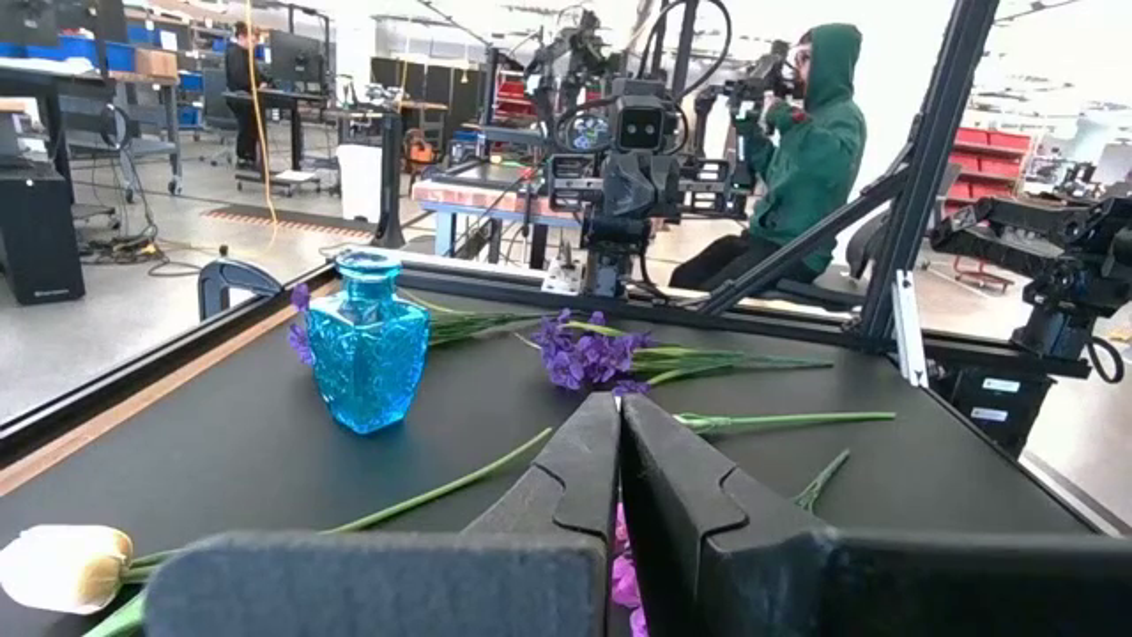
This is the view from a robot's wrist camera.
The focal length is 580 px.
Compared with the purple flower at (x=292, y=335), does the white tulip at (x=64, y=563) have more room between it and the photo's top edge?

Yes.

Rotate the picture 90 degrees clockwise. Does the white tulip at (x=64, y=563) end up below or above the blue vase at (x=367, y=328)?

Above.

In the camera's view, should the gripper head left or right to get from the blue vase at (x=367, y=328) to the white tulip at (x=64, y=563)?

Left.

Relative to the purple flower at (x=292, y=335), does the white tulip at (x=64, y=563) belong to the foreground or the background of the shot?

The foreground.

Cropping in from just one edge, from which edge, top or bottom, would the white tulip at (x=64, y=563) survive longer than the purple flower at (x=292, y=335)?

Top.

